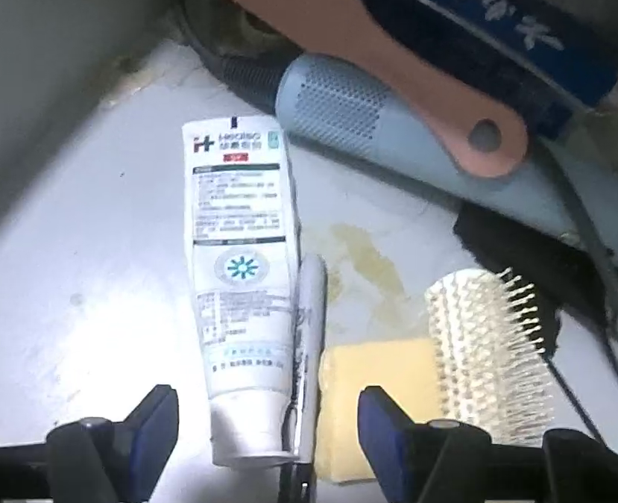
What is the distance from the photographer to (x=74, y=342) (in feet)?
0.739

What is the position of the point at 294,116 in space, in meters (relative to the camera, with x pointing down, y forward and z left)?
(-0.059, 0.239, 0.006)

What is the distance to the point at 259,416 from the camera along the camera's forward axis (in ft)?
0.625

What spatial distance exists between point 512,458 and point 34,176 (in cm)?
25.1

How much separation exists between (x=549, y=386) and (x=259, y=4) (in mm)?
216

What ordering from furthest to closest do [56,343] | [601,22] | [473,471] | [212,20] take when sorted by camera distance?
[212,20] > [56,343] > [601,22] > [473,471]

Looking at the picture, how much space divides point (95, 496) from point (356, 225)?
0.196m

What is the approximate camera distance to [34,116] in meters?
0.244

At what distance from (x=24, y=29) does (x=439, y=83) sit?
0.588ft

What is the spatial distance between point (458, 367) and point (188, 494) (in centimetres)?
12.1

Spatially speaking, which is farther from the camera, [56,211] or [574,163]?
[56,211]

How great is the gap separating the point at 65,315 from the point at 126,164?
7.8 cm

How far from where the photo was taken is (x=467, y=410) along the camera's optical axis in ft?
0.687

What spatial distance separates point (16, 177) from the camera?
250 millimetres

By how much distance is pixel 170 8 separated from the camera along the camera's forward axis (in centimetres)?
28.3

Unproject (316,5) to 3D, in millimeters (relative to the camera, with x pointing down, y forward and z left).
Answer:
(-110, 232, -5)

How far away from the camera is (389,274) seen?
0.794ft

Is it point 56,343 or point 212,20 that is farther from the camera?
point 212,20

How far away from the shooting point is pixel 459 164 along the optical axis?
213mm

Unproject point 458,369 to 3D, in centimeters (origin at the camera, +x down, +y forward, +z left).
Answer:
(4.7, 21.5, -6.1)

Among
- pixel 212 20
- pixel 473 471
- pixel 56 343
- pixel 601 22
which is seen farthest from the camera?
pixel 212 20

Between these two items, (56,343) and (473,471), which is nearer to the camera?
(473,471)

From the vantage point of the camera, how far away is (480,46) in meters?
0.221
